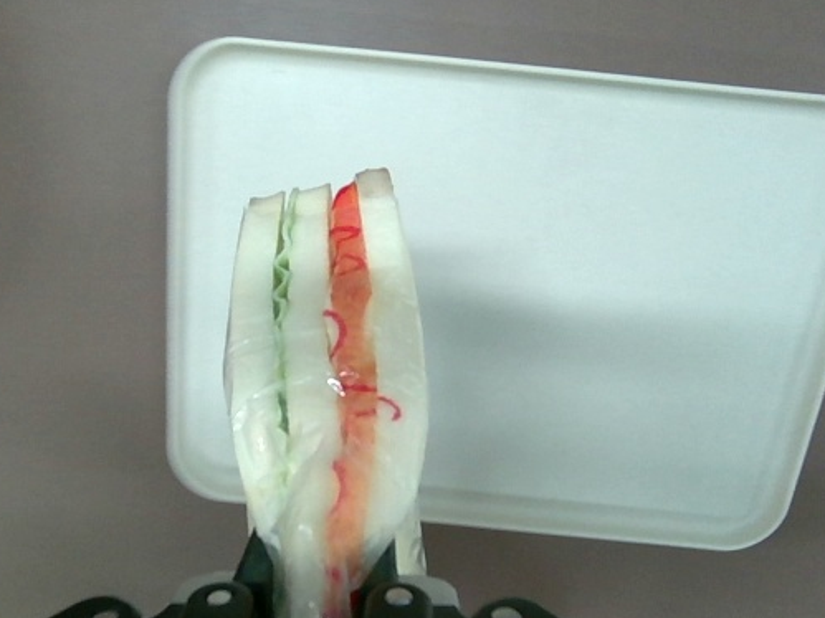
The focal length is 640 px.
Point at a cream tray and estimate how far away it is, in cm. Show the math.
Location: (619, 266)
Opposite edges: (492, 527), (538, 68)
Size in the image = sqrt((538 - 492)^2 + (527 - 68)^2) = 461 px
True size: about 27.0 cm
Depth = focal length * true size / size in the image = 640 * 27.0 / 461 = 37.5 cm
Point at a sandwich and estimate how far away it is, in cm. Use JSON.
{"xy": [329, 415], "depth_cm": 13.9}
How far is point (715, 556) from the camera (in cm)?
40.7
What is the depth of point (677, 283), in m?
0.360
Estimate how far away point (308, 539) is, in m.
0.130
